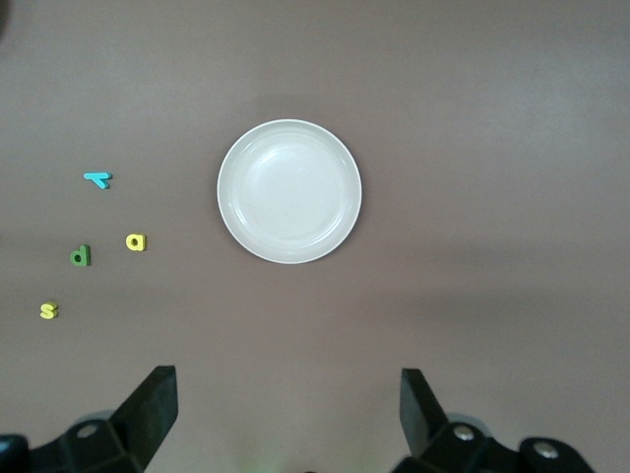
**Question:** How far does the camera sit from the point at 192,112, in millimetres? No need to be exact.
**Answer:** Around 526 millimeters

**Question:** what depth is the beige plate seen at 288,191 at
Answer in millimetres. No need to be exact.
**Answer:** Around 544 millimeters

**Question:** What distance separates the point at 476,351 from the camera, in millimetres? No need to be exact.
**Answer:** Around 598 millimeters

